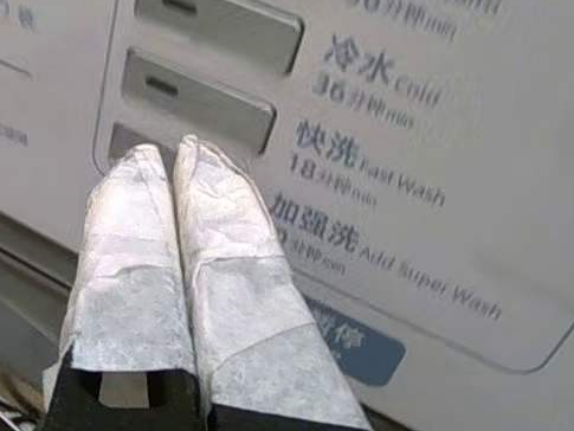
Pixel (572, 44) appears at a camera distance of 11.3cm.
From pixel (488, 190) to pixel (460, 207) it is 0.5cm.
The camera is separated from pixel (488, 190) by 12.7cm.
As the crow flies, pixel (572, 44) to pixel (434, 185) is 2.9cm.
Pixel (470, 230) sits 13.2cm from the camera.
